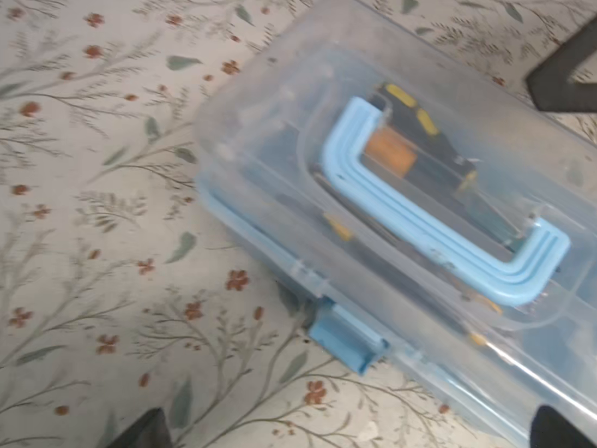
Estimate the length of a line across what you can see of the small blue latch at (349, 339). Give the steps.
Actual size ≈ 5.1 cm
Opposite edges: (317, 315), (376, 360)
Size in the image = sqrt((376 - 317)^2 + (360 - 315)^2) = 74 px
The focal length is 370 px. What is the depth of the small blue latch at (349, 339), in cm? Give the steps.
Distance = focal length * actual size / size in the image = 370 * 5.1 / 74 = 25.5 cm
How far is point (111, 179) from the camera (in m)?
0.30
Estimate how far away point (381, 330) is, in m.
0.20
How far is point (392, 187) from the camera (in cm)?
18.4
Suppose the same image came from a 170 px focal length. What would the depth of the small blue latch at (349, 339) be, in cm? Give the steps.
Distance = focal length * actual size / size in the image = 170 * 5.1 / 74 = 11.7 cm
